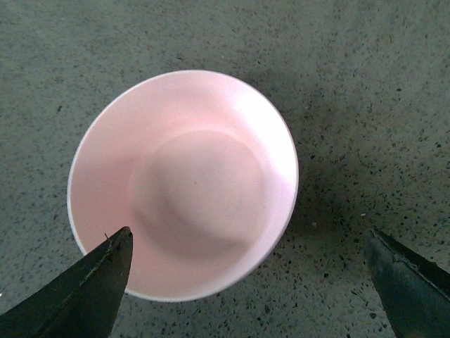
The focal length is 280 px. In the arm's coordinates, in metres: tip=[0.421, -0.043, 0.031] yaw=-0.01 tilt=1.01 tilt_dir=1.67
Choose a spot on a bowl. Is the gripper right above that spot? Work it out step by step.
Bowl: pixel (186, 162)
Going straight down, the gripper lands at: (253, 253)
Offset right in the image ≈ -0.044 m
Offset up in the image ≈ 0.066 m
Image right, in the arm's axes = (cos(yaw), sin(yaw)) = (cos(-0.01), sin(-0.01)) = (1.000, -0.010)
Image up, in the arm's axes = (-sin(yaw), cos(yaw)) = (0.010, 1.000)
Move = offset right × image right + offset up × image up = -0.044 × (1.000, -0.010) + 0.066 × (0.010, 1.000) = (-0.043, 0.066) m
New position = tip + move = (0.421, -0.043) + (-0.043, 0.066) = (0.378, 0.023) m
Length of the move = √((-0.043)² + 0.066²) = 0.079 m
Lined up (within 0.02 m)? 0.079 ≥ 0.02, so no
